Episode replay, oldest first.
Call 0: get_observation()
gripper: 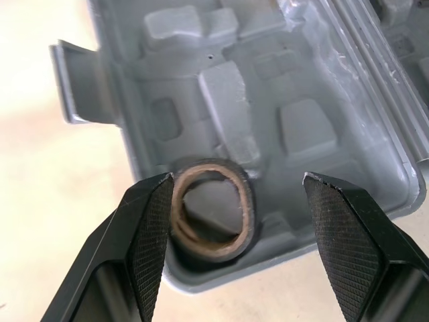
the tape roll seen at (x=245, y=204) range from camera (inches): 5
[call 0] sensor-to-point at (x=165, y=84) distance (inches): 6
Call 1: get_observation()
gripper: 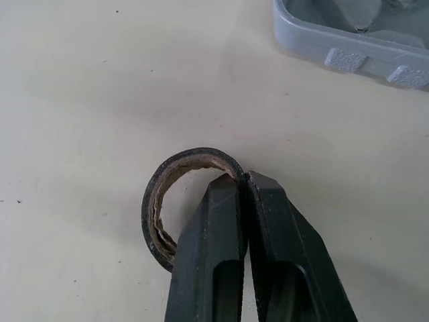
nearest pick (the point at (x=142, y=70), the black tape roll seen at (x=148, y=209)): black tape roll seen at (x=148, y=209)
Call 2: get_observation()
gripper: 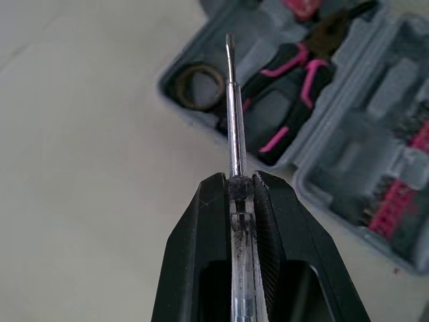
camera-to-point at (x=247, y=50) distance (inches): 9
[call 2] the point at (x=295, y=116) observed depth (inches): 8
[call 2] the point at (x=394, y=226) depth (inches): 8
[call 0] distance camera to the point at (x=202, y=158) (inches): 5
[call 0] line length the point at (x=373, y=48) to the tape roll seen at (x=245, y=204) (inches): 4
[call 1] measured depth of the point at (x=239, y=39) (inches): 5
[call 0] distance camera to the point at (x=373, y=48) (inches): 5
